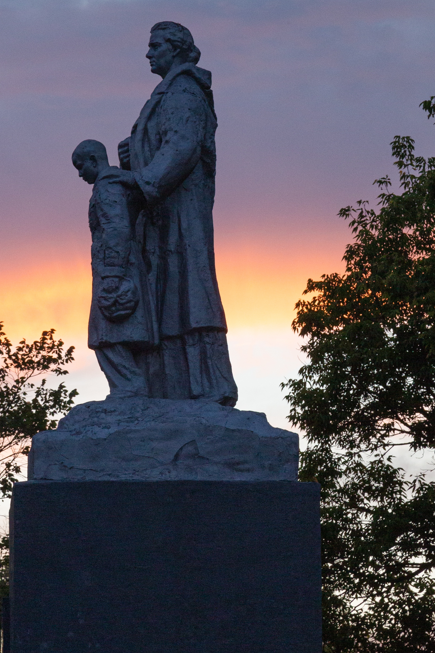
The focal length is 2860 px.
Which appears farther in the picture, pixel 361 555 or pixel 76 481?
pixel 361 555

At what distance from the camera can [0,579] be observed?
36262 millimetres

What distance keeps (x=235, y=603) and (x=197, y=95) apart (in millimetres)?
3103

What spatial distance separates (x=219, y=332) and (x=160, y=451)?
4.34 feet

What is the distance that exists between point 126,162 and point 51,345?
24.9 meters

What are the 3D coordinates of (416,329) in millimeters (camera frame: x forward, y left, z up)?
(41773, -2900, -37)

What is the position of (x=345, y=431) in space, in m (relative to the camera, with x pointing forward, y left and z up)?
(44.62, -1.99, -1.64)

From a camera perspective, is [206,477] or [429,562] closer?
[206,477]

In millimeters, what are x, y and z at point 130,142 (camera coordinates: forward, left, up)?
(14497, 442, 930)

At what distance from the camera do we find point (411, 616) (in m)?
41.2

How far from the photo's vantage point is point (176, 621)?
12219mm

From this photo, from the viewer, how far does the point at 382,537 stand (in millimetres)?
41300

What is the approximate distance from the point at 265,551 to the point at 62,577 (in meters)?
0.88

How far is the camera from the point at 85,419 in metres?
13.1

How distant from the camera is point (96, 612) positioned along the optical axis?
12228mm

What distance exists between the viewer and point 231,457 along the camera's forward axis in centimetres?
1264

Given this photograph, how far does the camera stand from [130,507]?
1242 centimetres

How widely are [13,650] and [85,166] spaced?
3011 millimetres

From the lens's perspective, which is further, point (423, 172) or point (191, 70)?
point (423, 172)

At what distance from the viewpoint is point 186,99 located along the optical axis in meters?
14.2

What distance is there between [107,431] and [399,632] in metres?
29.1
